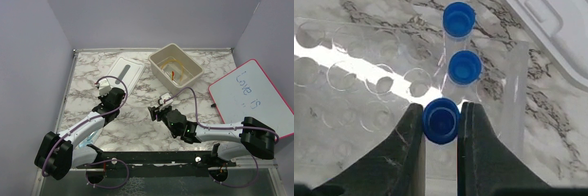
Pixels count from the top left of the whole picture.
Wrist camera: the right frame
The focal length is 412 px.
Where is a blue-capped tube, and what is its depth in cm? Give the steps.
Pixel: (441, 123)
Opposite edges: (441, 98), (441, 144)
Size in pixels = 144 - 98 = 46 px
Real size ≈ 1.5 cm
Distance = focal length × real size / size in pixels = 412 × 1.5 / 46 = 13.4 cm
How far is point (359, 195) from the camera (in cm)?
6.9
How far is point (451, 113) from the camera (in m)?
0.13
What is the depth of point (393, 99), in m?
0.24
